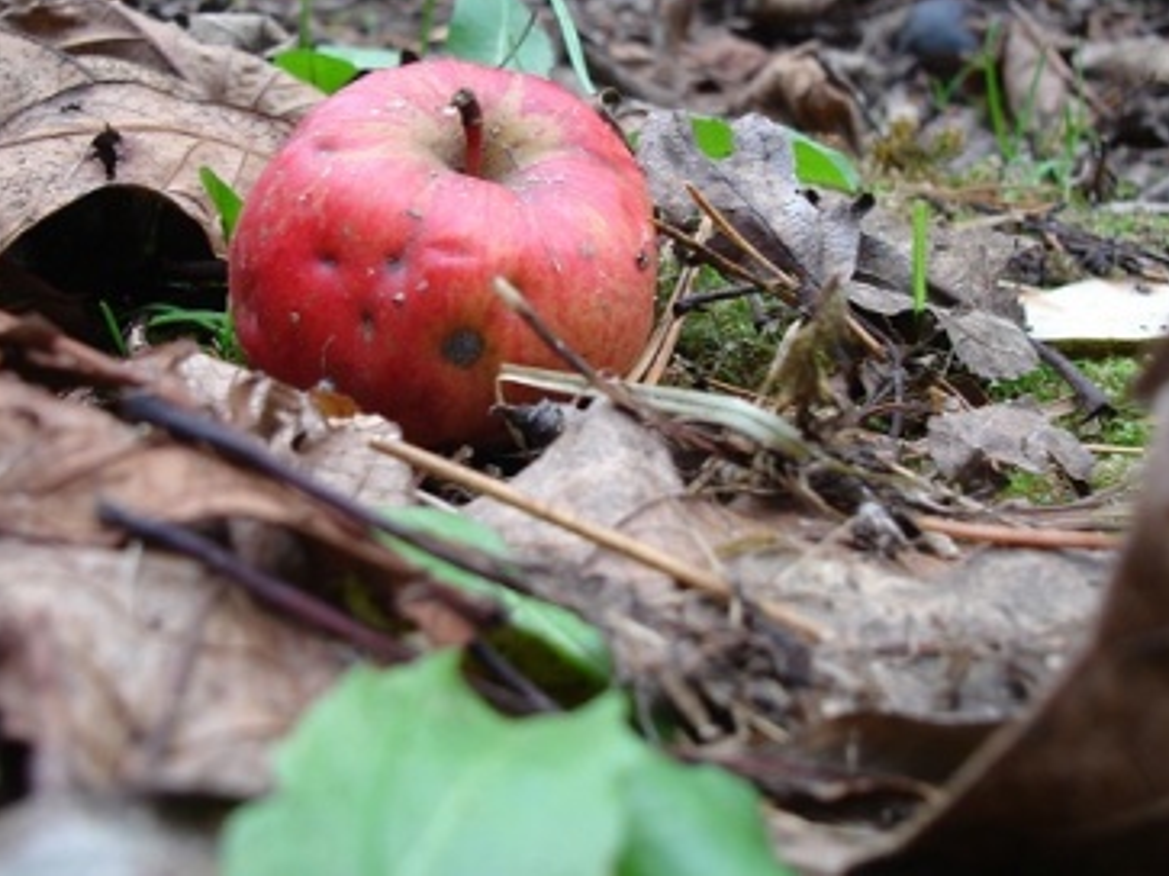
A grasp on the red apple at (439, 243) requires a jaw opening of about 0.07 m.
